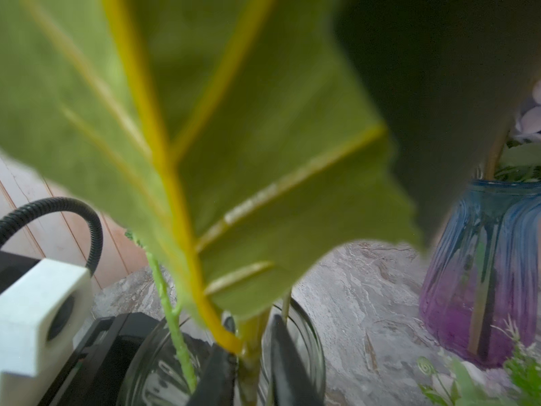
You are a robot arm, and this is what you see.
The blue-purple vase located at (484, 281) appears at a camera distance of 10.2 inches.
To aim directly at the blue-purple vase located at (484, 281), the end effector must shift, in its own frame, down.
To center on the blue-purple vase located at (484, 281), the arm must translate right.
